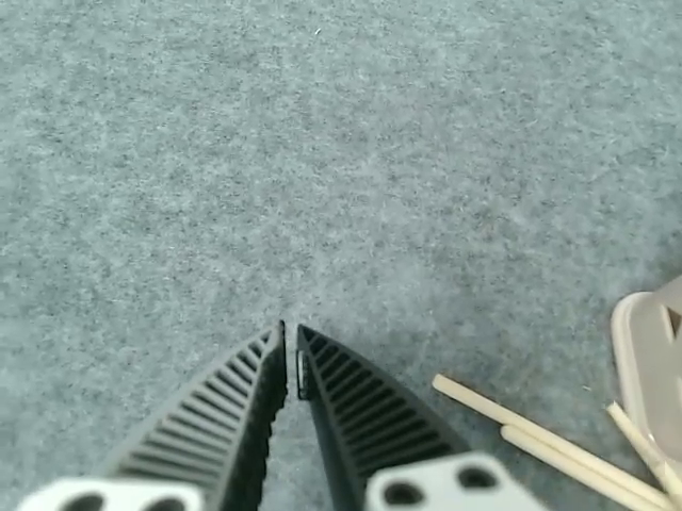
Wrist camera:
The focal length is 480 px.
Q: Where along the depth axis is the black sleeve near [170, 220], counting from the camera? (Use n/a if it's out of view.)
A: n/a
Q: Determine whether point [386, 163] is positioned at a distance of less than 0.3 m from the camera.
A: yes
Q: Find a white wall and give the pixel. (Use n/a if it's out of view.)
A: n/a
Q: What's the camera depth reading for point [327, 345]?
A: approximately 0.116 m
Q: Where in the image can you see any loose chopsticks? (Use n/a if it's out of view.)
A: [533, 441]
